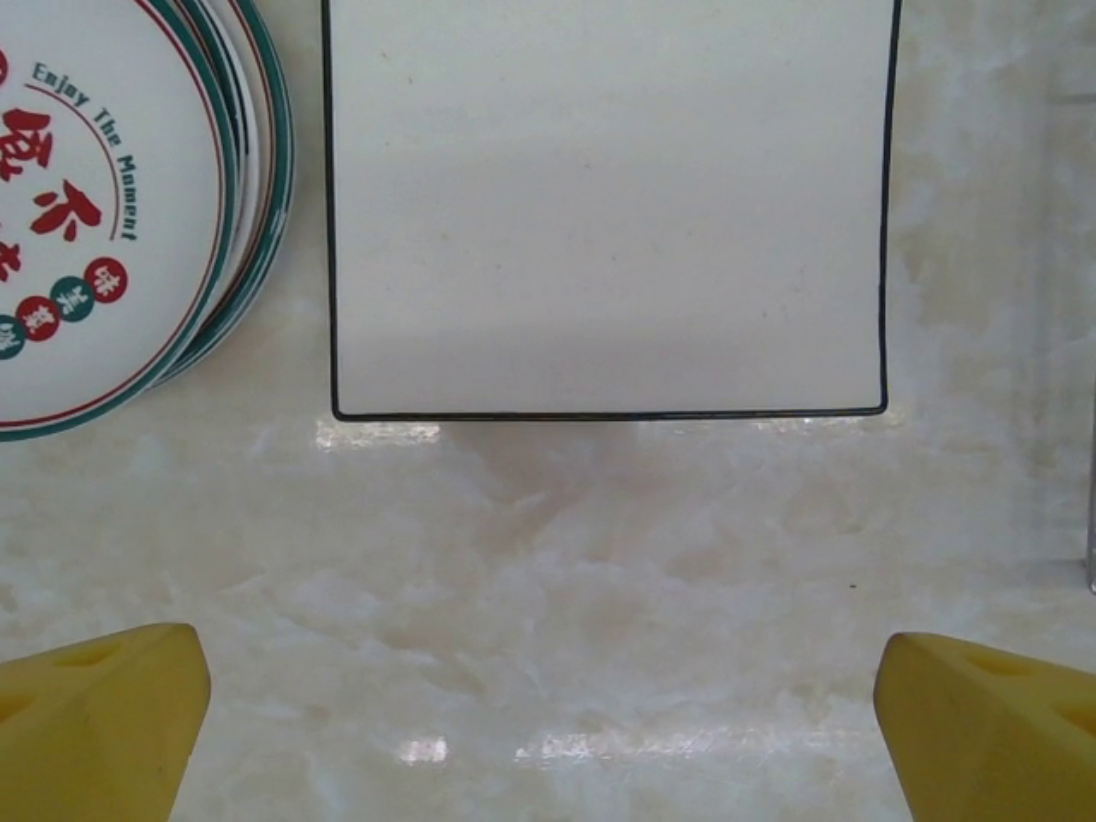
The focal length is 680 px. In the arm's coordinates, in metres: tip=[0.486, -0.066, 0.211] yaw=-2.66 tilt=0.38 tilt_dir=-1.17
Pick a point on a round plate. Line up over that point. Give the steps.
Round plate: pixel (115, 146)
Where the gripper would land: (526, 463)
Gap right in the image ≈ -0.149 m
Gap up in the image ≈ 0.120 m
Image right, in the arm's axes = (cos(yaw), sin(yaw)) = (cos(-2.66), sin(-2.66)) = (-0.886, -0.463)
Image up, in the arm's axes = (-sin(yaw), cos(yaw)) = (0.463, -0.886)
Move = gap right · image right + gap up · image up = -0.149 · (-0.886, -0.463) + 0.120 · (0.463, -0.886) = (0.188, -0.037) m
New position = tip + move = (0.486, -0.066) + (0.188, -0.037) = (0.674, -0.103) m
Length of the move = √(0.188² + (-0.037)²) = 0.192 m
Lined up already (within 0.02 m)? 0.192 ≥ 0.02, so no
